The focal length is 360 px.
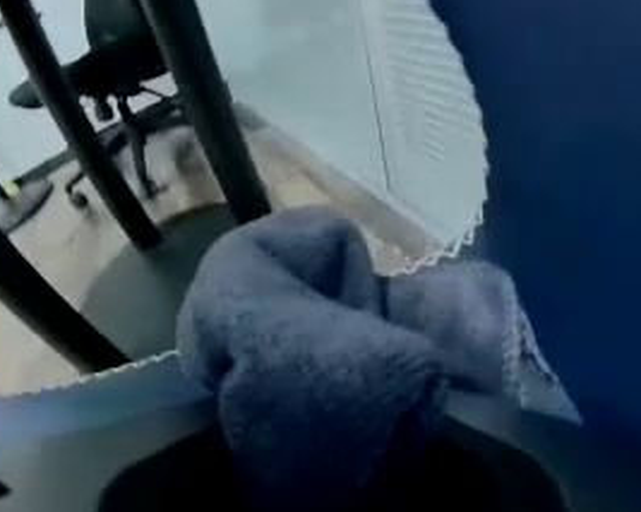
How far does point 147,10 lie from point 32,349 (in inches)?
32.95

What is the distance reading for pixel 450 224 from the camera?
637 millimetres

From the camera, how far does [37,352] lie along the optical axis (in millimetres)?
778

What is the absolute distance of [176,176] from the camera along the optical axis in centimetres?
115.4

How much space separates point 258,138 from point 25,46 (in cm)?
76.2

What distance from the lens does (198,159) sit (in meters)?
1.195

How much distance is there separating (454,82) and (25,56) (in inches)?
31.59

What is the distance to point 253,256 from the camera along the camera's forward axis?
10.1 centimetres

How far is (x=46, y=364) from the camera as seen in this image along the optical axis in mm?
747

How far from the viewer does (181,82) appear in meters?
0.486

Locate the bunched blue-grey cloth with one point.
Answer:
(315, 347)

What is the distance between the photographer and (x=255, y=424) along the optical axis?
0.264ft

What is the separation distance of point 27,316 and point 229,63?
1.280m

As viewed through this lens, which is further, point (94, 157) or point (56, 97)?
point (94, 157)

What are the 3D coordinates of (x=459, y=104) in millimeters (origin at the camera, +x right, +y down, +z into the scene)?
(196, -209, 454)

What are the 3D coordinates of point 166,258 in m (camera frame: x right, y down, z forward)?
(-0.380, 0.013, 0.874)

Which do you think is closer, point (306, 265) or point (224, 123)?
point (306, 265)

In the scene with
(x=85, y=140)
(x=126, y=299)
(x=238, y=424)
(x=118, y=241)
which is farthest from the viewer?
(x=118, y=241)
